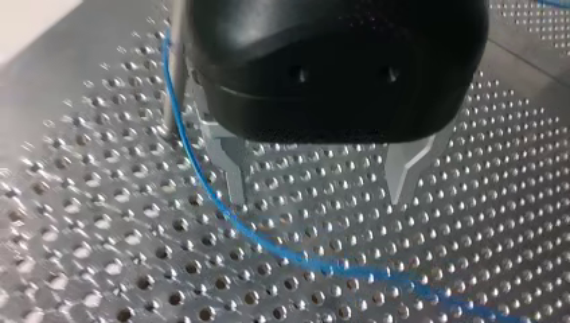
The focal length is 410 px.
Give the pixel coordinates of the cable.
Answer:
(203, 182)

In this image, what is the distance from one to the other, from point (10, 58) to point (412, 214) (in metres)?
0.309

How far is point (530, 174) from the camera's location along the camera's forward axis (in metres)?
0.394

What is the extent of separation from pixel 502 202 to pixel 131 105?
0.318 metres

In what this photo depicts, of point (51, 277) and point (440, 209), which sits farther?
point (440, 209)

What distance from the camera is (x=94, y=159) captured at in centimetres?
26.1

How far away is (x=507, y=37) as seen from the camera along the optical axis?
0.499 m

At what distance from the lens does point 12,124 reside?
25.4 cm

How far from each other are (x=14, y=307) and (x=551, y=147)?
47.7 cm

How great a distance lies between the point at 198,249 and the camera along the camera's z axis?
0.256 meters

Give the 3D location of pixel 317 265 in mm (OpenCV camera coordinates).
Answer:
(19, 62, 278)

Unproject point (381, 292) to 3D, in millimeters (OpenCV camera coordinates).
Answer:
(64, 82, 285)

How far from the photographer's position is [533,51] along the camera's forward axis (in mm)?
504

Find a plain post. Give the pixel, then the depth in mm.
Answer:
(178, 81), 234 mm

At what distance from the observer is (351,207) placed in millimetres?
309

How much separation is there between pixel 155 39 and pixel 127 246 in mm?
167

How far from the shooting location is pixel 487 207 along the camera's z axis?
355 mm

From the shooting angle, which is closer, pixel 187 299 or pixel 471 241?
pixel 187 299
